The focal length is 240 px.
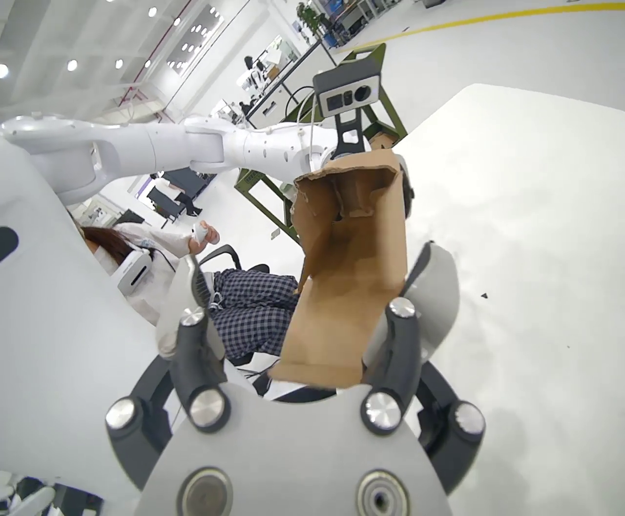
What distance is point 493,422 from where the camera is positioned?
22.9cm

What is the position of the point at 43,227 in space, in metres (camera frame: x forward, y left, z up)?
(0.221, 0.263, 0.023)

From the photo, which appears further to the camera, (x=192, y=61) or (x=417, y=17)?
(x=192, y=61)

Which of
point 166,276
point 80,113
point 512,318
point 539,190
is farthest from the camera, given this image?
point 80,113

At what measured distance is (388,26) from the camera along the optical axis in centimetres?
363.5

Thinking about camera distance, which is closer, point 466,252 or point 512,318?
point 512,318

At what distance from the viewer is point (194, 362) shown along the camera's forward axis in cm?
6.8

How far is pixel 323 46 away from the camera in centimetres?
145.1

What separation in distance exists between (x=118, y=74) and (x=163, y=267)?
22.192ft

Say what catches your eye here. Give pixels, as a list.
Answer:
- carton (352,253)

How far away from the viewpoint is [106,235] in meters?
0.743

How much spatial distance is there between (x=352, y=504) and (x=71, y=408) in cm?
30.5

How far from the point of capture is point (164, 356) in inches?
3.01

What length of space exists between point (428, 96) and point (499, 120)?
1809mm

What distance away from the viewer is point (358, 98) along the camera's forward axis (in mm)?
244

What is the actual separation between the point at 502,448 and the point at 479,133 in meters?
0.534

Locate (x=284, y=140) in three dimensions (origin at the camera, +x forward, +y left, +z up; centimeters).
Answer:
(39.2, 3.1, 18.5)

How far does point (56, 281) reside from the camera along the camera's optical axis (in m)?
0.222
